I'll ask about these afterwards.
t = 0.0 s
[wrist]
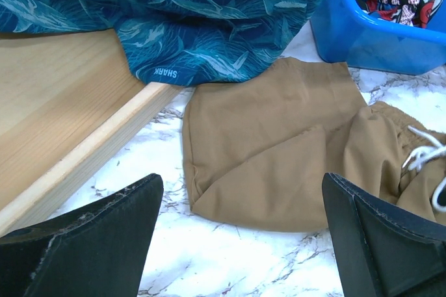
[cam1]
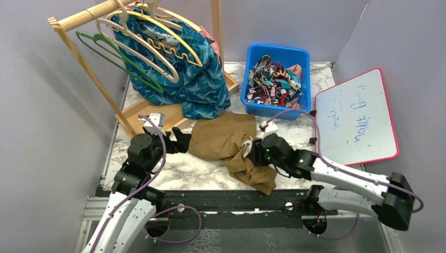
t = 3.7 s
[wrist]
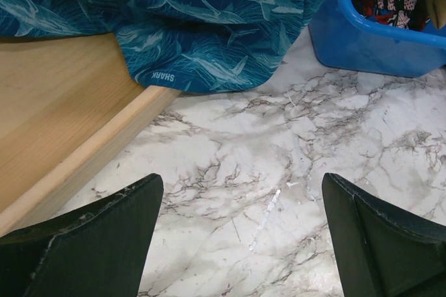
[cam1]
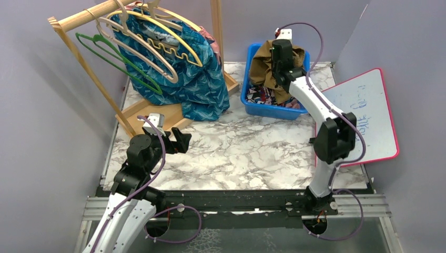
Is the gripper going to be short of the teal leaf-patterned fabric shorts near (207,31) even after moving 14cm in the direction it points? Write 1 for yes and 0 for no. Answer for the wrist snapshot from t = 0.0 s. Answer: 1
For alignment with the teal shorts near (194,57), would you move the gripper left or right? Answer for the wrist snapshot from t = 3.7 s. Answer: Left, as far as I can tell.
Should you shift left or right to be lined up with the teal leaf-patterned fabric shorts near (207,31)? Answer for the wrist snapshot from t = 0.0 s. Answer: Left, judging by the image.
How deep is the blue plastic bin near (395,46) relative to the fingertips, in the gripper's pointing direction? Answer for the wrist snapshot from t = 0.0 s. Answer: Looks like 32cm.
